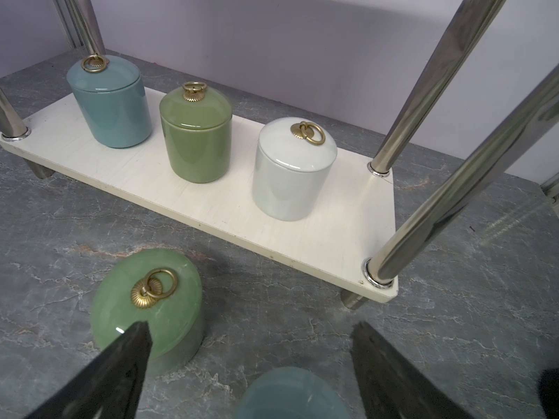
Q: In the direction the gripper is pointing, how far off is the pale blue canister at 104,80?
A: 21.3 centimetres from the fingertips.
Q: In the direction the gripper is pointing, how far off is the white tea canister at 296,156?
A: 13.9 centimetres from the fingertips.
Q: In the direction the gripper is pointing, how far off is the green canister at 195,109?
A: 18.2 centimetres from the fingertips.
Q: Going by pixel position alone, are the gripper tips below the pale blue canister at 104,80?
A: Yep.
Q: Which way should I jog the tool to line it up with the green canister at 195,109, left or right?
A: Left, as far as I can tell.
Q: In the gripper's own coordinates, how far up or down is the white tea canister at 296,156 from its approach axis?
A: You'd move 3.1 centimetres up.
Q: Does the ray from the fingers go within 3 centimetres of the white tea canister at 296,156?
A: nope
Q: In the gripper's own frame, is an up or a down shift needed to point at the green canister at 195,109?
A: It's up.
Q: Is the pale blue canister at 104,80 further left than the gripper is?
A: yep
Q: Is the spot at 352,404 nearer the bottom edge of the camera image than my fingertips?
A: Yep.
